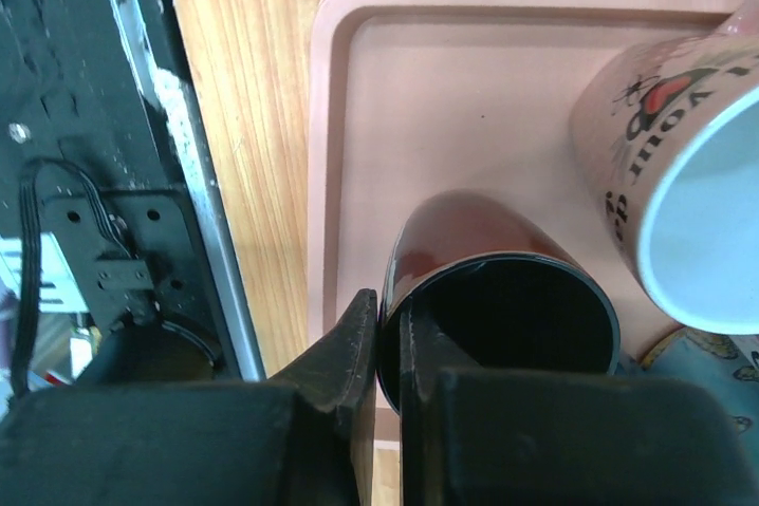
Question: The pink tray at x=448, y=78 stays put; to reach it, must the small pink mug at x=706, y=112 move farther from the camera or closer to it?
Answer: farther

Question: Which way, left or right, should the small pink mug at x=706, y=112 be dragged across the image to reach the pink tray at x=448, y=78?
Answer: left

